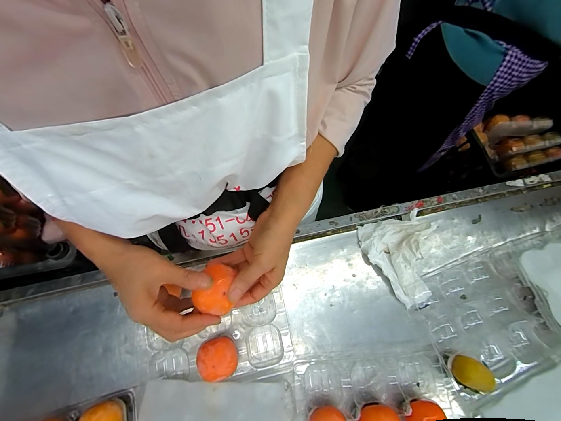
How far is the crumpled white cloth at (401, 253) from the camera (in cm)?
40.6
